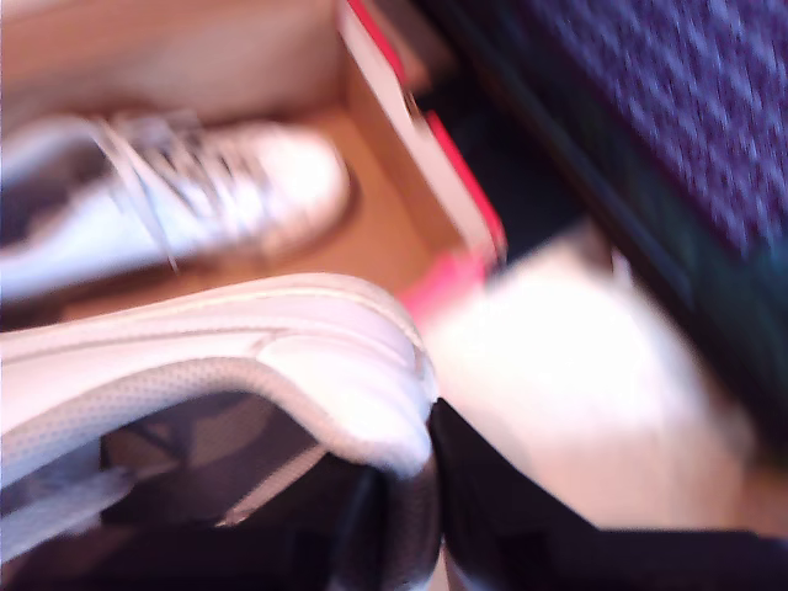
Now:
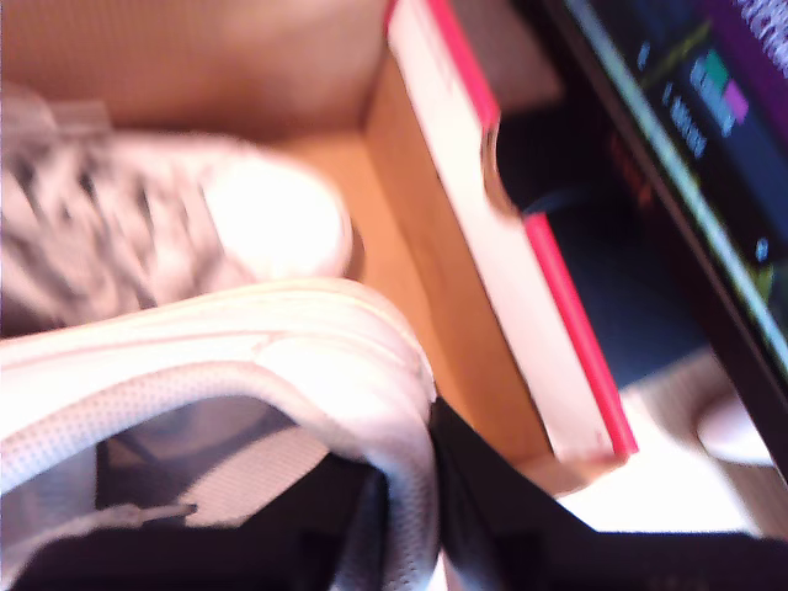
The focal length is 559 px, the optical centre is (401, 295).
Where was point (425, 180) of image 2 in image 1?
[383, 127]
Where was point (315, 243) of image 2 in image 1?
[323, 177]
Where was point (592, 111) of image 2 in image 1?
[469, 64]
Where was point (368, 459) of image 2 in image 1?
moved
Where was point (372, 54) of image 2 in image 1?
[339, 57]
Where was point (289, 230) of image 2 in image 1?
[306, 171]
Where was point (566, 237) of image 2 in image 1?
[496, 156]
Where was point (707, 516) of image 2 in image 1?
[618, 325]
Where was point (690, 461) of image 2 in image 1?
[602, 291]
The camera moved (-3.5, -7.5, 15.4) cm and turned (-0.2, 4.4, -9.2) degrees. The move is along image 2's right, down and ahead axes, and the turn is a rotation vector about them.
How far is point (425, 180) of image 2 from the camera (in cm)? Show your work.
In image 1: (383, 127)
Lens distortion: small
Without the rotation = (383, 127) rotated by (0.2, -4.4, 9.2) degrees = (367, 120)
Parallax in y = 120 - 180 = -60 px
Pixels from centre = 120 - 295 = -175 px
Depth = (focal length · move down - pixels from centre · move ahead) / parallax = (559 · (-7.5) - (-175) · 15.4) / (-60) = (-4192.5 - (-2695)) / (-60) = -1497.5 / (-60) = 25.0 cm
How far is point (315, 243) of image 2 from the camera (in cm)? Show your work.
In image 1: (323, 177)
Lens distortion: small
Without the rotation = (323, 177) rotated by (0.2, -4.4, 9.2) degrees = (299, 159)
Parallax in y = 159 - 243 = -84 px
Pixels from centre = 159 - 295 = -136 px
Depth = (focal length · move down - pixels from centre · move ahead) / parallax = (559 · (-7.5) - (-136) · 15.4) / (-84) = (-4192.5 - (-2094.4)) / (-84) = -2098.1 / (-84) = 25.0 cm
